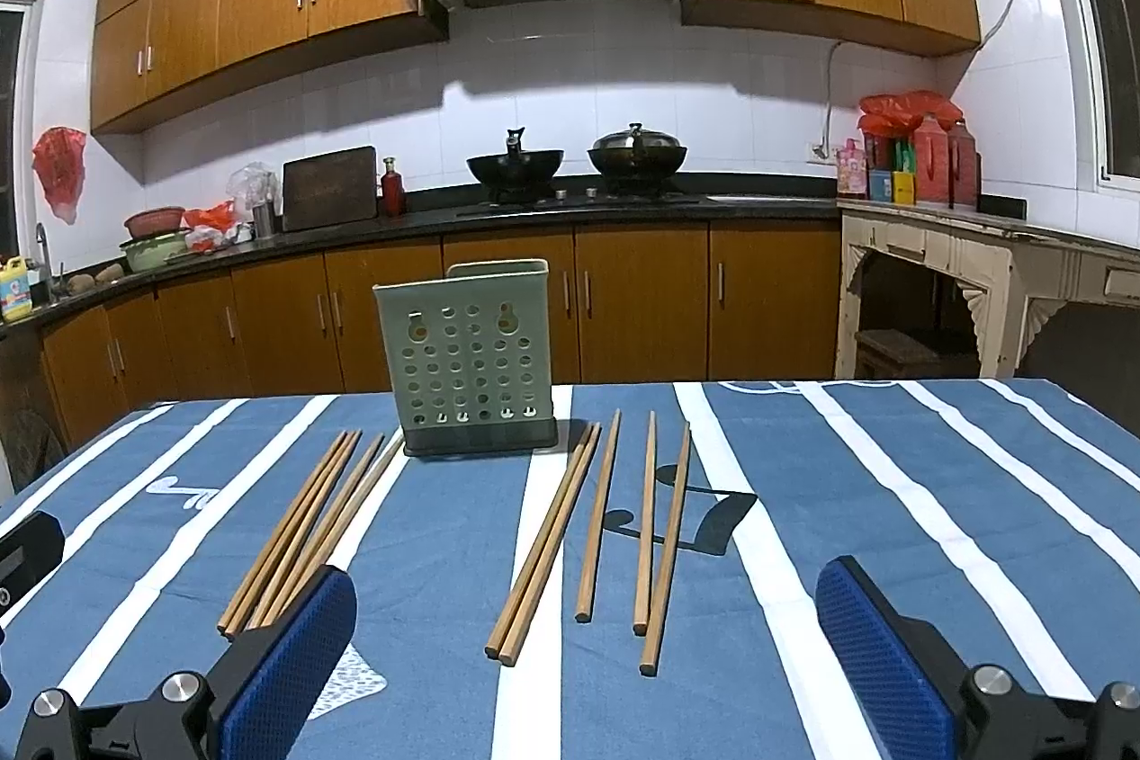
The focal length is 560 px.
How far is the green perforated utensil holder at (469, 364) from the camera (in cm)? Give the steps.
True size ≈ 13.1 cm
Opposite edges: (386, 366), (550, 353)
Size in pixels = sqrt((550 - 386)^2 + (366 - 353)^2) = 165 px
Depth = focal length * true size / size in pixels = 560 * 13.1 / 165 = 44.5 cm
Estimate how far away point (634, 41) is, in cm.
176.7
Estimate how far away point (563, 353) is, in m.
1.643
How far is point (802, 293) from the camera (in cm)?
154.9
